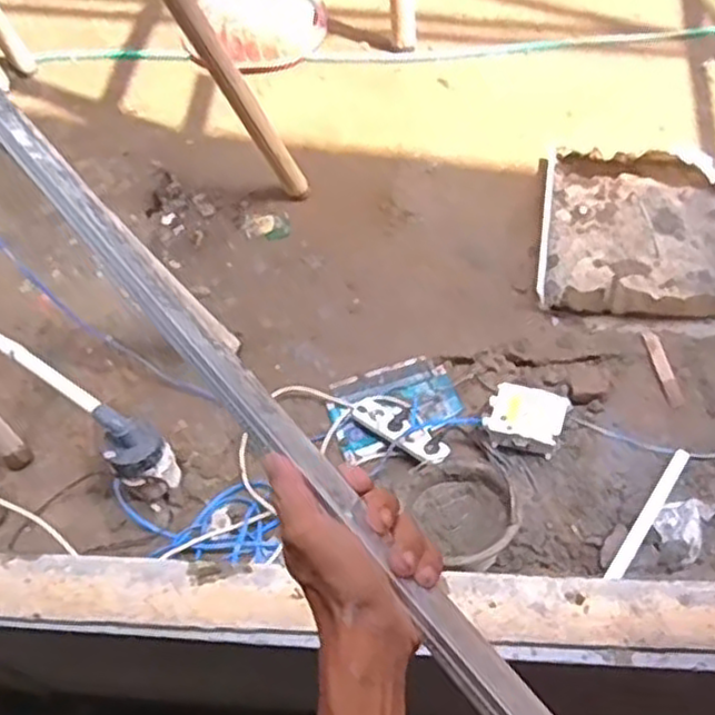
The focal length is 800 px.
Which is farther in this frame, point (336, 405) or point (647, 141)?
point (647, 141)

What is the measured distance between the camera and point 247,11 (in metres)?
2.728

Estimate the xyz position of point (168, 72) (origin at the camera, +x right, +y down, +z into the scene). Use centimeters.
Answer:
(-56.9, -86.6, 279.5)

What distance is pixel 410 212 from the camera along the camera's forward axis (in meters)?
2.322

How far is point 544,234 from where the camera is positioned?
2188mm

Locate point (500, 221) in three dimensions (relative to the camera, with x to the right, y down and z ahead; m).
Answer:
(0.405, -0.367, 2.268)

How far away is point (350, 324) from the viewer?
2.117 meters

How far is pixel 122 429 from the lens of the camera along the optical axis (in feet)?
5.735

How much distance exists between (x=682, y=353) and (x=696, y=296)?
0.158m

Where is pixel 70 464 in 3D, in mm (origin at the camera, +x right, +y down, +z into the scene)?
(-640, 252, 1899)

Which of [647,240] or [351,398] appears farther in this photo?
[647,240]

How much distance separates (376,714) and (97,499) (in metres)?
1.623

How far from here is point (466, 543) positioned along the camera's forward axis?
1527mm

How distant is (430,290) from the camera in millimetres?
2165

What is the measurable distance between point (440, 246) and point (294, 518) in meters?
1.893

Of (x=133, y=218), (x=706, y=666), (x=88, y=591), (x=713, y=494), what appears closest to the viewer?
(x=706, y=666)

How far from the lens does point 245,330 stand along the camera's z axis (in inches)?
83.59

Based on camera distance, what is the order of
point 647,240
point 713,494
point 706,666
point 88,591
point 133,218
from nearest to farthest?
point 706,666 → point 88,591 → point 713,494 → point 647,240 → point 133,218

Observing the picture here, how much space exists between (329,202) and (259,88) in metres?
0.516

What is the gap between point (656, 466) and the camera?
1.778 m

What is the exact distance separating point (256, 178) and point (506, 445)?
1166 mm

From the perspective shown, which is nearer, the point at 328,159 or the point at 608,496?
the point at 608,496

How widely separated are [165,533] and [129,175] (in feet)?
3.926
